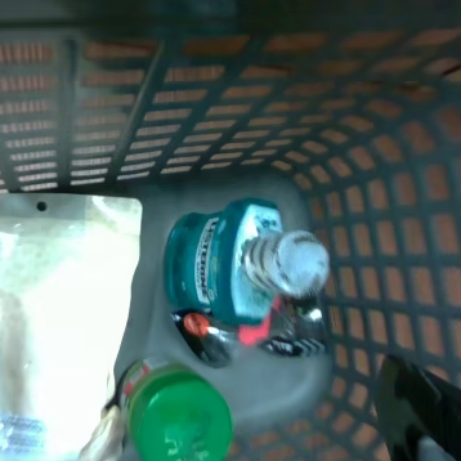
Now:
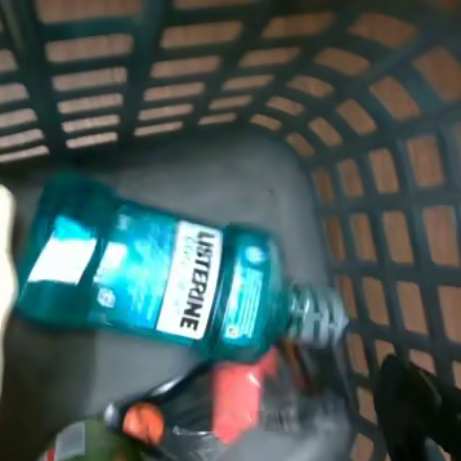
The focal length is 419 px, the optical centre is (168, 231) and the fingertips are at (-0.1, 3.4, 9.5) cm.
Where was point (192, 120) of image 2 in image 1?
[238, 161]
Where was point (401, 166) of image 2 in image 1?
[366, 197]
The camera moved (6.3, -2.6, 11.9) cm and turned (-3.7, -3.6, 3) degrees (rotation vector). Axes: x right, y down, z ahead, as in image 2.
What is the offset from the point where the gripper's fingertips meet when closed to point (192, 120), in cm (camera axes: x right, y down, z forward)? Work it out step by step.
In image 1: (238, 161)
Lens distortion: small
Corrected for the turn = (238, 161) rotated by (3.7, 3.6, -3) degrees = (262, 127)
Shift in x = 262 - 192 = 70 px
Pixels from centre = 262 - 168 = 94 px
Depth = (focal length · move right - pixels from centre · move ahead) / shift = (419 · 6.3 - 94 · 11.9) / 70 = (2639.7 - 1118.6) / 70 = 1521.1 / 70 = 21.7 cm
Right of the camera = (x - centre x) · depth / focal length = (192 - 168) · 21.7 / 419 = 1.2 cm
Down from the camera = (y - centre y) · depth / focal length = (120 - 231) · 21.7 / 419 = -5.7 cm
From the fingertips = (right, down, depth) - fingertips = (1.2, -5.7, 21.7) - (-0.1, 3.4, 9.5) = (1.3, -9.1, 12.2) cm
Between the fingers? no
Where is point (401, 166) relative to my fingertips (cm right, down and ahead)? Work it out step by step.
In image 1: (366, 197)
Lens distortion: small
Corrected for the turn = (366, 197) rotated by (3.7, 3.6, -3) degrees = (398, 157)
Shift in y = 157 - 166 = -9 px, too small to triangulate
Depth by eye ≈ 18.9 cm
Right of the camera = (x - centre x) · depth / focal length = (401 - 168) · 18.9 / 419 = 10.5 cm
Down from the camera = (y - centre y) · depth / focal length = (166 - 231) · 18.9 / 419 = -2.9 cm
From the fingertips = (right, down, depth) - fingertips = (10.5, -2.9, 18.9) - (-0.1, 3.4, 9.5) = (10.6, -6.3, 9.4) cm
Between the fingers? no
